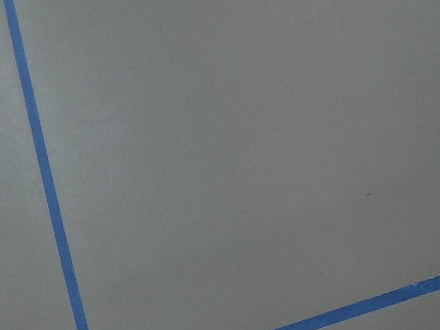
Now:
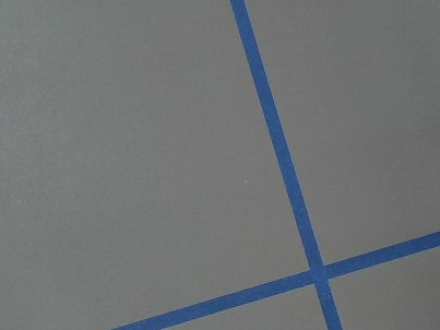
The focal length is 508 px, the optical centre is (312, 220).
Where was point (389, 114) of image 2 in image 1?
[157, 248]
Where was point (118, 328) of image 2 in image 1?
out of view
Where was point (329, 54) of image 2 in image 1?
[110, 197]
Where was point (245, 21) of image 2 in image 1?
[46, 172]
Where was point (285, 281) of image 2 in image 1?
out of view
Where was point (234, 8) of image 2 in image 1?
[38, 161]
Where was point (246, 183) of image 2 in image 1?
[43, 312]
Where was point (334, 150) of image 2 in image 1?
[112, 281]
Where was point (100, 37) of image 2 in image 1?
out of view
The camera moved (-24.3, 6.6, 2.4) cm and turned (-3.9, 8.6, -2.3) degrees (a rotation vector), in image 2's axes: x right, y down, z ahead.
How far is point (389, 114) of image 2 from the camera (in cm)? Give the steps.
Match in image 1: (157, 248)
Lens distortion: small
Without the rotation = (157, 248) rotated by (3.9, -8.6, 2.3) degrees = (69, 206)
Disparity in x = 69 - 389 = -320 px
Pixels from centre = 69 - 312 = -243 px
Depth = (focal length · move right - pixels from centre · move ahead) / disparity = (508 · (-24.3) - (-243) · 2.4) / (-320) = (-12344.4 - (-583.2)) / (-320) = -11761.2 / (-320) = 36.8 cm
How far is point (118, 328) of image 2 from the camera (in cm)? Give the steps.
Match in image 1: out of view, so can't triangulate
Depth by eye ≈ 36.5 cm
